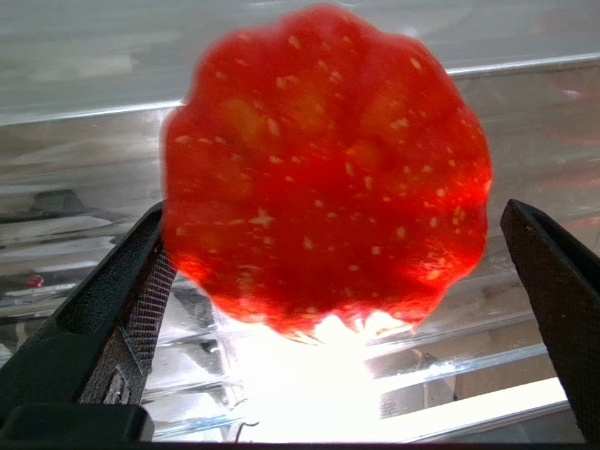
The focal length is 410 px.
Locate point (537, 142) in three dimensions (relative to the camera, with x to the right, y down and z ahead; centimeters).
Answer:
(13.3, -4.7, 22.8)

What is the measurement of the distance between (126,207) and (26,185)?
0.156ft

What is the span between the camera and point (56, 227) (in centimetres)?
19.9

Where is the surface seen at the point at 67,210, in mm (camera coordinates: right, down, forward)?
(-110, -7, 199)

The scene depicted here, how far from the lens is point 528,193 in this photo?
235mm

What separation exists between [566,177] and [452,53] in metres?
0.102

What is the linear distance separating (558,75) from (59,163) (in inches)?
10.18

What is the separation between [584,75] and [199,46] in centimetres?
20.3

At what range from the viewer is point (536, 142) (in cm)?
22.8

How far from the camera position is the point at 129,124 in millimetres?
196

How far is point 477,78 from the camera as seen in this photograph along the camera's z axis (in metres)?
0.214

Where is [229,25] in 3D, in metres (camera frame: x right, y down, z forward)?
(-0.032, -0.091, 0.190)

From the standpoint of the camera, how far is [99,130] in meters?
0.195

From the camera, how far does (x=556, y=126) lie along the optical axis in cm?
22.7

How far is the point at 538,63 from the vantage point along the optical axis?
0.711ft

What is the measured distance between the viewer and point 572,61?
218mm
